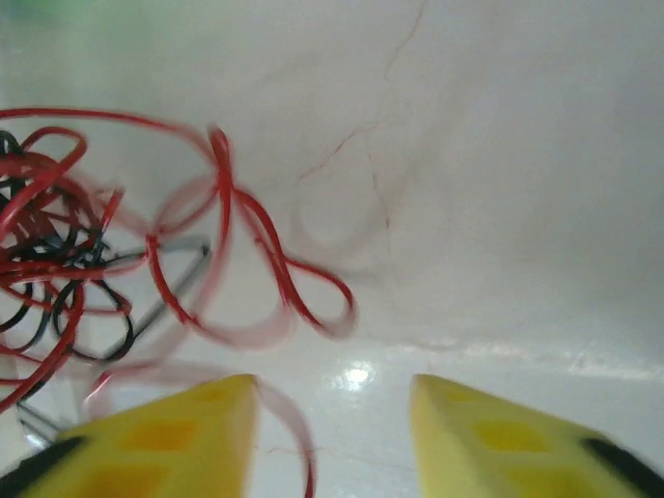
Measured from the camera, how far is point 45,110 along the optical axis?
1.055ft

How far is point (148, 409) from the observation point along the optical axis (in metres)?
0.073

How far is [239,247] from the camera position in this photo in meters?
0.206

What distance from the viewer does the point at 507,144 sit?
118mm

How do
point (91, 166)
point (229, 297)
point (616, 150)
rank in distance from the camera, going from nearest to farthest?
point (616, 150) < point (229, 297) < point (91, 166)

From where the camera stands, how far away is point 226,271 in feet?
0.710

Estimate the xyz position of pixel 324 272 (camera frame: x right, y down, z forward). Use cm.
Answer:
(-0.2, 1.0, 17.4)

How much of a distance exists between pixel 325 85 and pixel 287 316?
0.341ft

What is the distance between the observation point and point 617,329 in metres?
0.111

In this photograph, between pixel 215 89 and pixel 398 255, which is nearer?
pixel 398 255

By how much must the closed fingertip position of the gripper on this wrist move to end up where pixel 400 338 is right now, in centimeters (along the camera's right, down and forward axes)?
(2.6, 0.1, 6.3)

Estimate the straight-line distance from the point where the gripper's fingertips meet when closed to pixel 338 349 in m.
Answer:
0.085

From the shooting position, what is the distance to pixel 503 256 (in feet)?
0.414

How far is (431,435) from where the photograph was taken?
0.255 ft

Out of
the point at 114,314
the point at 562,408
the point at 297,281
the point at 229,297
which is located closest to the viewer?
the point at 562,408

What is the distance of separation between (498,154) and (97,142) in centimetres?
26.6

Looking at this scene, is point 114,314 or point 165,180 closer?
point 165,180

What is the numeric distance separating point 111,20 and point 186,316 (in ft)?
0.589

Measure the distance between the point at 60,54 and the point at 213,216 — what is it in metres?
0.188

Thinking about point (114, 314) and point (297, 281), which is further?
point (114, 314)

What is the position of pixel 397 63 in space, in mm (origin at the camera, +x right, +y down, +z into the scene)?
(22, -61, 133)

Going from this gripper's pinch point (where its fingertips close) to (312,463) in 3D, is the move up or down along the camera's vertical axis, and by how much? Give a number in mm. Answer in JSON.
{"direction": "down", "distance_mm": 76}

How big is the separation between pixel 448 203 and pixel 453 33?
0.051 metres

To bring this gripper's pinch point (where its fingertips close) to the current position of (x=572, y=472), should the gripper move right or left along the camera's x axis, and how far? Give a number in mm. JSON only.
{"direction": "right", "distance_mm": 33}

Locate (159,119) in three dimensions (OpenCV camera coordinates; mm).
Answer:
(-95, -72, 225)

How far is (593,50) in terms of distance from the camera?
10.1cm

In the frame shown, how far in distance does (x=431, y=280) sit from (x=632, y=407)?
0.219 ft
